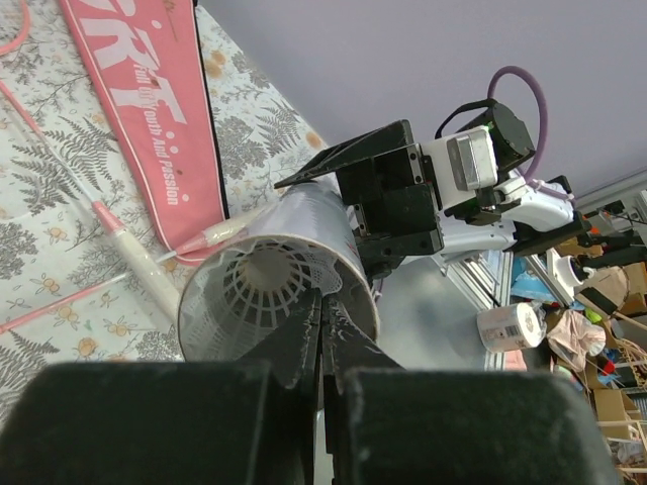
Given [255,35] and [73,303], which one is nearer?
[73,303]

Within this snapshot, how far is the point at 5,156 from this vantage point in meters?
0.442

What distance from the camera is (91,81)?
0.544m

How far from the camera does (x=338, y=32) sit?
752 millimetres

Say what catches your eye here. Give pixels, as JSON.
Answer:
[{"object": "white shuttlecock", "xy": [253, 283]}]

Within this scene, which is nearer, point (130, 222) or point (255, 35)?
point (130, 222)

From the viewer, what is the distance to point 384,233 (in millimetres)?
374

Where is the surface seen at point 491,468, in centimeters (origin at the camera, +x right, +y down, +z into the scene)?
(1.2, 1.6, 2.9)

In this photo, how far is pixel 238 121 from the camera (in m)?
0.704

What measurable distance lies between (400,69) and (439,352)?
0.584 m

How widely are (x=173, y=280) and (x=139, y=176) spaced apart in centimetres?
14.8

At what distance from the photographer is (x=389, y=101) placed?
2.628 ft

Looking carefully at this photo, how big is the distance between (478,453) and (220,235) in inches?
21.62

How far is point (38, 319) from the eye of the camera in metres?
0.406

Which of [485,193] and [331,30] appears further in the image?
[331,30]

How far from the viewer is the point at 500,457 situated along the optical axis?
2.9 centimetres

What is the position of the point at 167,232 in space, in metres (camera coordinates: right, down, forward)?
(-0.209, -0.018, 0.521)
